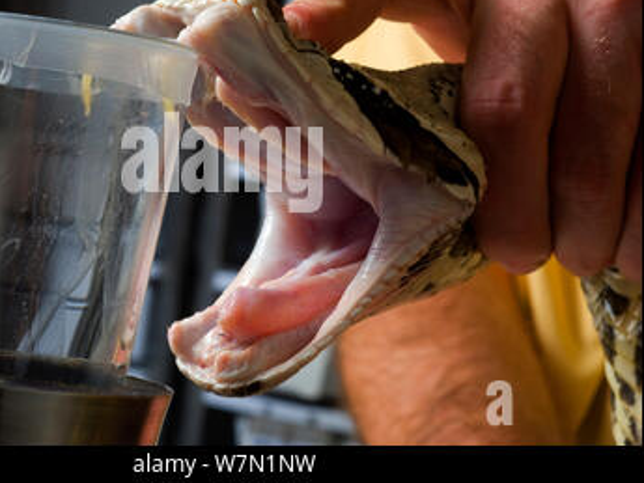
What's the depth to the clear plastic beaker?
39.6 cm
